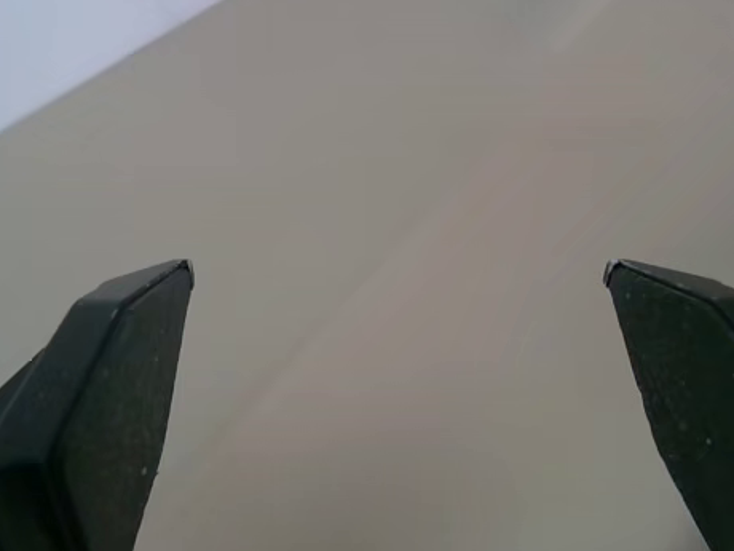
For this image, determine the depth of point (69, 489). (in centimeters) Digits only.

6.1

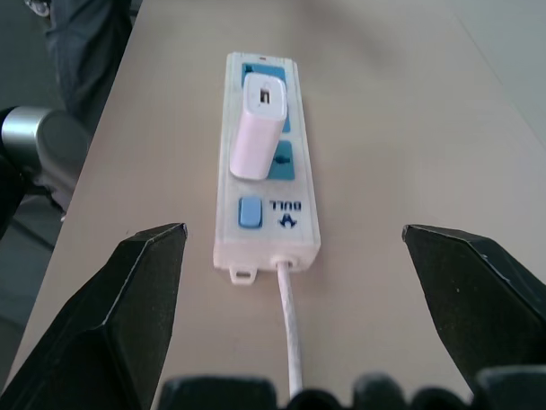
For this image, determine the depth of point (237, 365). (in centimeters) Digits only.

17.9

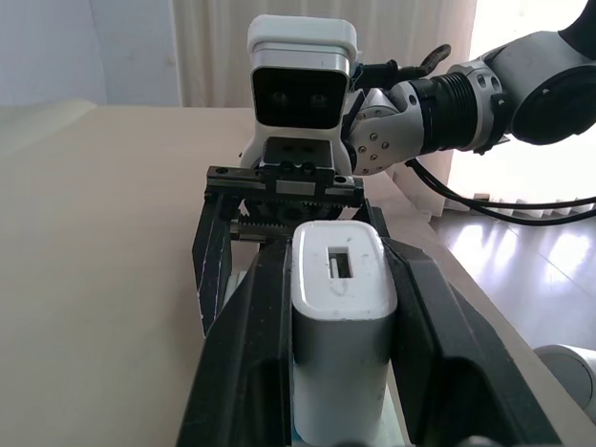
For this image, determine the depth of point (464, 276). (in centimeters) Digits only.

23.1

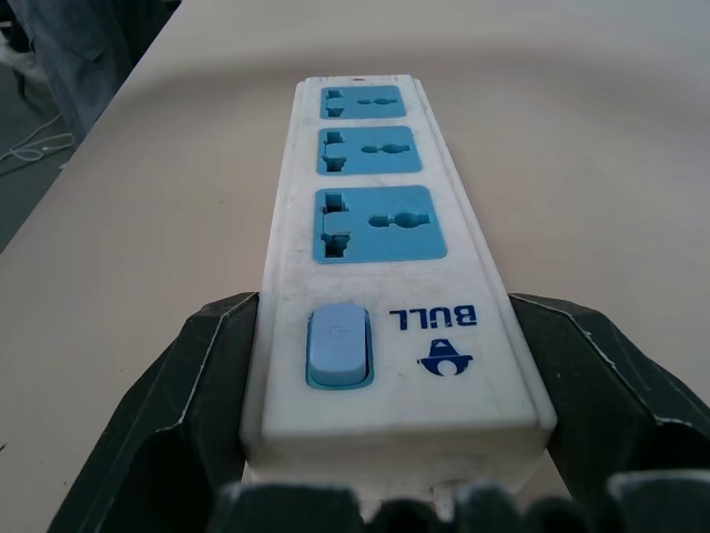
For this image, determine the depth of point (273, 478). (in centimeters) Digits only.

7.7

